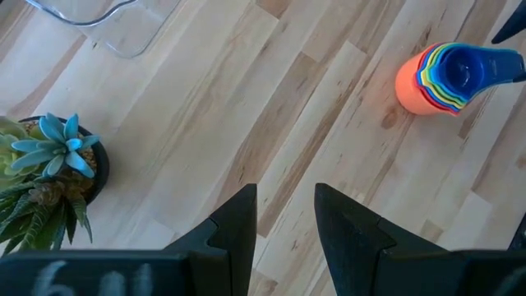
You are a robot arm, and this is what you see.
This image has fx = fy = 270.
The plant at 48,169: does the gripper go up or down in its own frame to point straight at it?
down

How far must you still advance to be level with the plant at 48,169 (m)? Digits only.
0.096

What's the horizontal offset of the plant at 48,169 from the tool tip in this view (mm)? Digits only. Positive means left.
185

